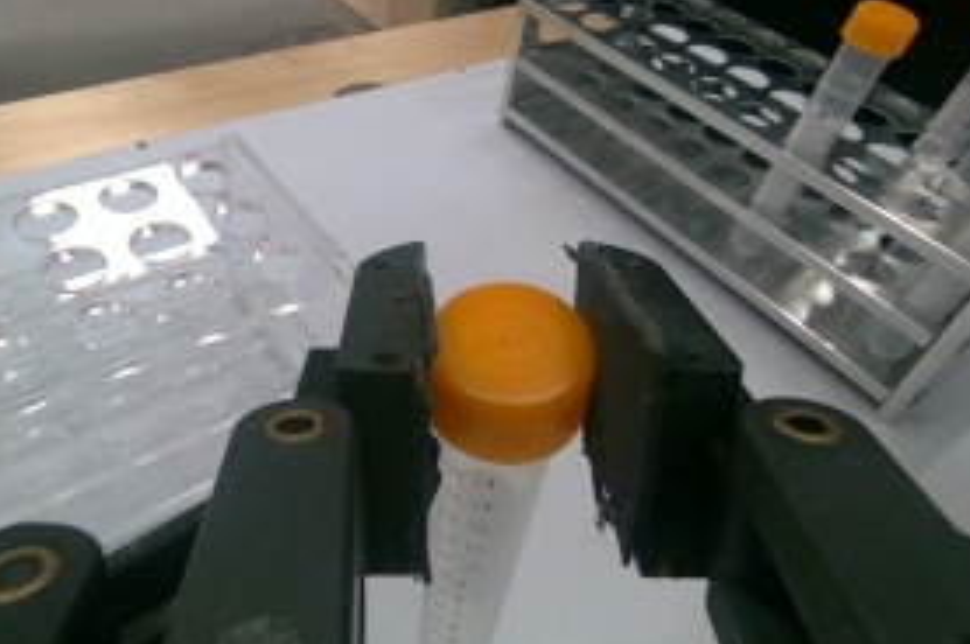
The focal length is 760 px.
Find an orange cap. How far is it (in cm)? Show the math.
Pixel: (513, 362)
Edges: (513, 285), (513, 463)
Span in the image = 463 − 285 = 178 px
Physical span ≈ 2.3 cm
Depth = focal length × physical span / span in the image = 760 × 2.3 / 178 = 9.8 cm
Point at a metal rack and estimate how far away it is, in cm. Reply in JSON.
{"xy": [656, 85], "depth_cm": 32.9}
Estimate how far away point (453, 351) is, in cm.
9.1
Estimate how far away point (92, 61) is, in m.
1.773
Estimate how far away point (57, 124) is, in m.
0.410
